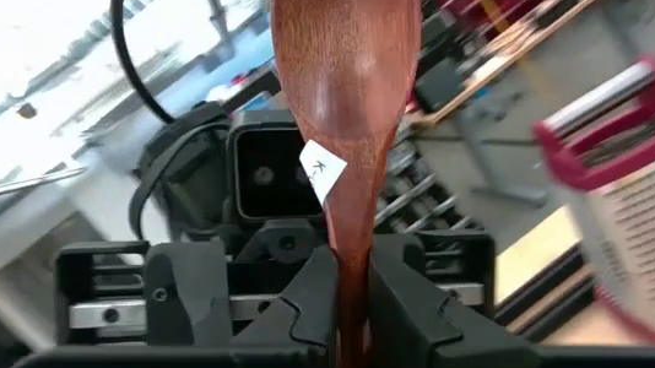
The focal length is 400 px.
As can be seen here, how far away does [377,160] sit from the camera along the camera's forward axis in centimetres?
9.7

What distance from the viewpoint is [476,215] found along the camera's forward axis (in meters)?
2.296

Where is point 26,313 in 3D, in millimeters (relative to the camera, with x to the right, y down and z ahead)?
(-3258, 1398, 4053)

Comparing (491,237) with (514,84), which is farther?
(514,84)

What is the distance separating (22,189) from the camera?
4004 millimetres

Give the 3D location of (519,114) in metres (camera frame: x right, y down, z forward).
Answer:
(1.561, -0.563, 3.310)

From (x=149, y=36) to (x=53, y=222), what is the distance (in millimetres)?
2287

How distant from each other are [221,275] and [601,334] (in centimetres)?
47.9

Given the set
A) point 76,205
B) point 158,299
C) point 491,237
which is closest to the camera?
point 158,299

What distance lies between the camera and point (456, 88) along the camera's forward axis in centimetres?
204.8

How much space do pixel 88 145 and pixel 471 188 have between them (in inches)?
152.17

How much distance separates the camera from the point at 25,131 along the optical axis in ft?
11.809

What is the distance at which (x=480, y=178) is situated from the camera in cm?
265.6

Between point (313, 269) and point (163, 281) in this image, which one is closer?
point (313, 269)

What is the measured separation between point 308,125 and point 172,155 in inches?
6.19

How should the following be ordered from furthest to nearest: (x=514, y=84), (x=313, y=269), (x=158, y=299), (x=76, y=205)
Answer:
(x=76, y=205)
(x=514, y=84)
(x=158, y=299)
(x=313, y=269)

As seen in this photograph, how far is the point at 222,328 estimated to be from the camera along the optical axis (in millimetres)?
124

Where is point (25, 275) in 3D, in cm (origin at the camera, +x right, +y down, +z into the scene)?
(-325.5, 98.2, 404.7)

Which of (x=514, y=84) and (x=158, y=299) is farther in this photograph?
(x=514, y=84)

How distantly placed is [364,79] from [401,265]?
0.151 feet

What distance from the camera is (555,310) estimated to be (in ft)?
1.601

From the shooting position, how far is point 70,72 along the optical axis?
3454mm

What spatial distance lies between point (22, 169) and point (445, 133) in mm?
4243
